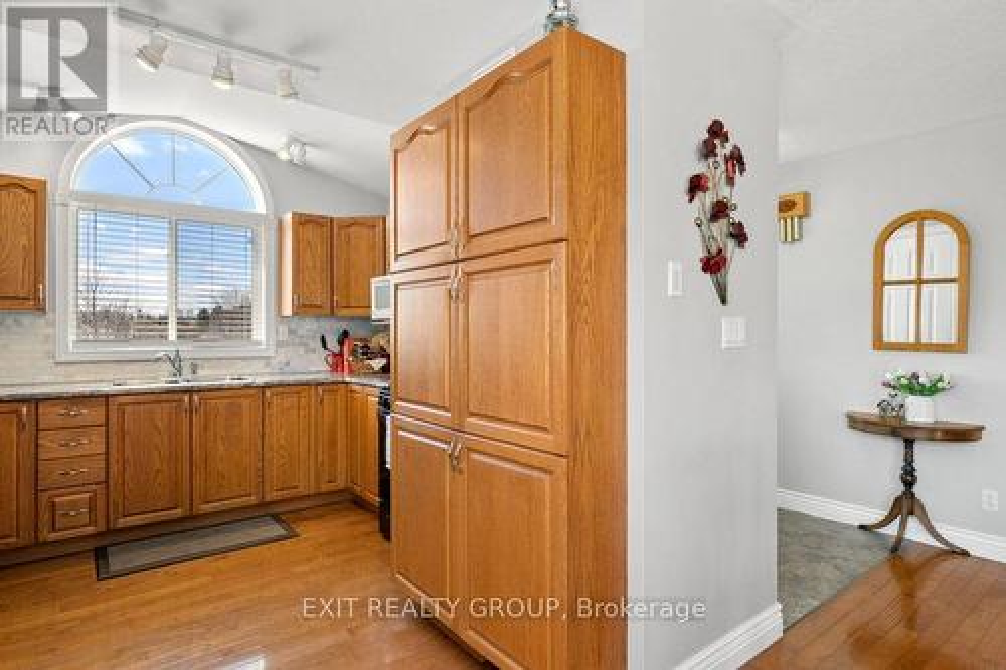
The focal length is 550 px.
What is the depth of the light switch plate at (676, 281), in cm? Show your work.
Edges: (675, 261), (675, 296)
Actual size ≈ 12.4 cm
Size in pixels = 296 − 261 = 35 px
Distance = focal length × actual size ÷ size in pixels = 550 × 12.4 ÷ 35 = 194.9 cm
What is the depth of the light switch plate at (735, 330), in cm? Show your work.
Edges: (733, 316), (733, 348)
Actual size ≈ 12.6 cm
Size in pixels = 348 − 316 = 32 px
Distance = focal length × actual size ÷ size in pixels = 550 × 12.6 ÷ 32 = 216.6 cm
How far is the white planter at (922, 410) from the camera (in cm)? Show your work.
Edges: (904, 409), (935, 409)
Actual size ≈ 18.0 cm
Size in pixels = 935 − 904 = 31 px
Distance = focal length × actual size ÷ size in pixels = 550 × 18.0 ÷ 31 = 319.4 cm
